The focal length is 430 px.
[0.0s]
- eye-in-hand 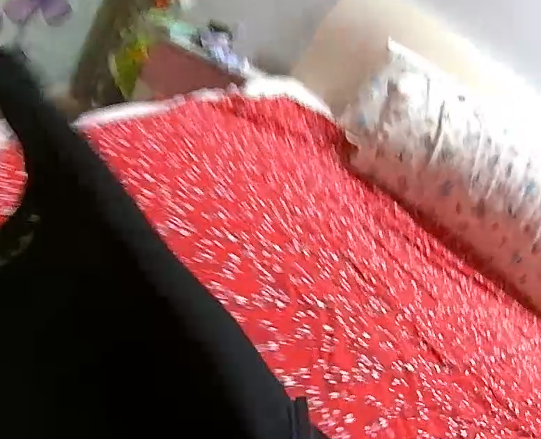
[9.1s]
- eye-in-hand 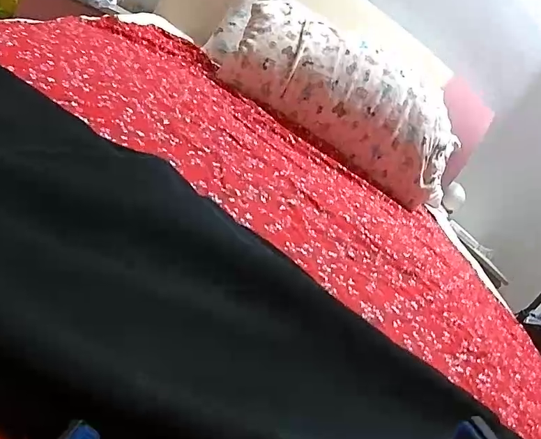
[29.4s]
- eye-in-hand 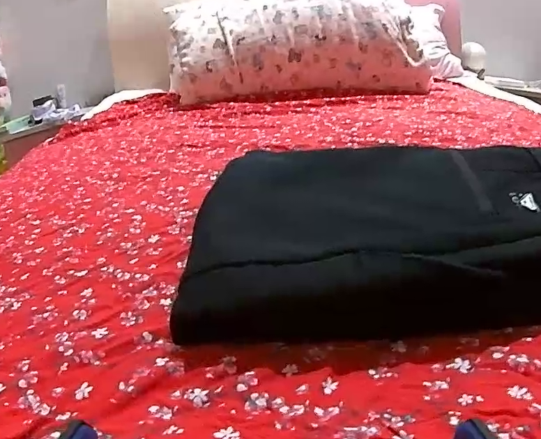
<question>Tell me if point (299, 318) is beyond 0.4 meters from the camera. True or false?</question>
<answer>False</answer>
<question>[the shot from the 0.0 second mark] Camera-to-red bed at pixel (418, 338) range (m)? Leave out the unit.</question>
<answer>0.54</answer>
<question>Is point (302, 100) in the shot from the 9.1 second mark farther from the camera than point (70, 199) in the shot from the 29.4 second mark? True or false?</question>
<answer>True</answer>
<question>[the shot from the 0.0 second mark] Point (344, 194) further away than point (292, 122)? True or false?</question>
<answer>False</answer>
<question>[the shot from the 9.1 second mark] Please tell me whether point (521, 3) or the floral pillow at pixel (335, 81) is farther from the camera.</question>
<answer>point (521, 3)</answer>
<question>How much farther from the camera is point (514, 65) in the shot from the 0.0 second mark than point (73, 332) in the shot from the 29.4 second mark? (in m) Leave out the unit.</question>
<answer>1.25</answer>
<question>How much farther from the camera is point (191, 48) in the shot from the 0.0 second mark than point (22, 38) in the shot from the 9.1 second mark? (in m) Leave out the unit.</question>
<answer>1.00</answer>
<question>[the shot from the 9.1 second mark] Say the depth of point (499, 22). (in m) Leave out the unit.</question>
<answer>1.75</answer>
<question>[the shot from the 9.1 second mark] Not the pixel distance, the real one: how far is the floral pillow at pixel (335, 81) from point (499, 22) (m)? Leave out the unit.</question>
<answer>1.31</answer>
